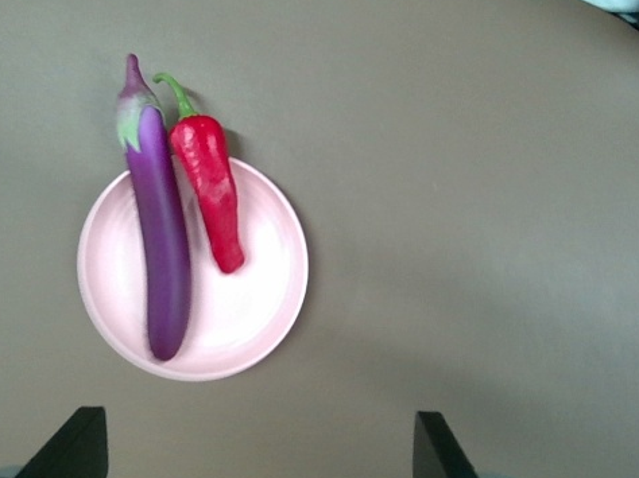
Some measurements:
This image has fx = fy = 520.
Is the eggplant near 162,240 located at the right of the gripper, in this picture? nope
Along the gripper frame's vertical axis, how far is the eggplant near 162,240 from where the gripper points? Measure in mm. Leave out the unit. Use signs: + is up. 43
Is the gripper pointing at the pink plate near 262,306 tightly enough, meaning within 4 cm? yep
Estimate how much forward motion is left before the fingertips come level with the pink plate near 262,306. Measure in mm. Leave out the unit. 299
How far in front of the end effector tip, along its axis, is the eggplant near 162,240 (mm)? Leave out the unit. 259
